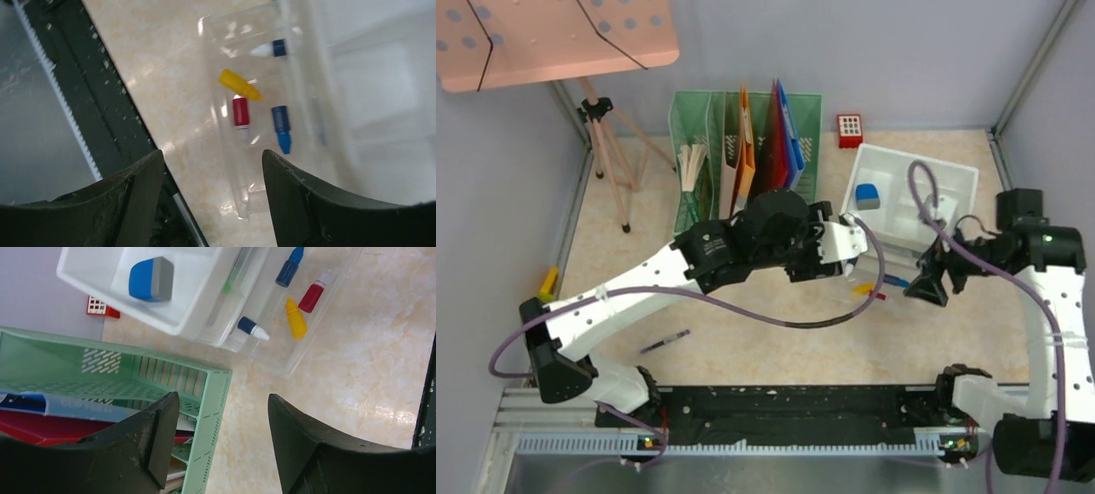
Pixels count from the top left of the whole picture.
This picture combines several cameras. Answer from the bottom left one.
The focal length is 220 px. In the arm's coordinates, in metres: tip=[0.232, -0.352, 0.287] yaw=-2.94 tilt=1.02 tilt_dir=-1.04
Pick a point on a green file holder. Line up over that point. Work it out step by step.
Green file holder: pixel (205, 401)
Going straight down, the gripper lands at: (294, 391)
Offset right in the picture ≈ -0.129 m
Offset up in the picture ≈ -0.017 m
Picture right, in the arm's axes = (cos(yaw), sin(yaw)) = (cos(-2.94), sin(-2.94)) = (-0.980, -0.200)
Picture up, in the arm's axes = (-sin(yaw), cos(yaw)) = (0.200, -0.980)
Move = offset right * picture right + offset up * picture up = -0.129 * (-0.980, -0.200) + (-0.017) * (0.200, -0.980) = (0.123, 0.042) m
Goal = tip + move = (0.232, -0.352) + (0.123, 0.042) = (0.355, -0.310) m
Length of the move = sqrt(0.123^2 + 0.042^2) = 0.130 m
Lined up to begin with (within 0.02 m)? 0.130 >= 0.02, so no
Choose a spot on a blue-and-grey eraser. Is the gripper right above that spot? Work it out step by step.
Blue-and-grey eraser: pixel (150, 279)
Going straight down, the gripper lands at: (294, 391)
Offset right in the picture ≈ -0.106 m
Offset up in the picture ≈ 0.124 m
Picture right, in the arm's axes = (cos(yaw), sin(yaw)) = (cos(-2.94), sin(-2.94)) = (-0.980, -0.200)
Picture up, in the arm's axes = (-sin(yaw), cos(yaw)) = (0.200, -0.980)
Move = offset right * picture right + offset up * picture up = -0.106 * (-0.980, -0.200) + 0.124 * (0.200, -0.980) = (0.129, -0.100) m
Goal = tip + move = (0.232, -0.352) + (0.129, -0.100) = (0.361, -0.452) m
Length of the move = sqrt(0.129^2 + (-0.100)^2) = 0.163 m
Lined up (within 0.02 m)? 0.163 >= 0.02, so no
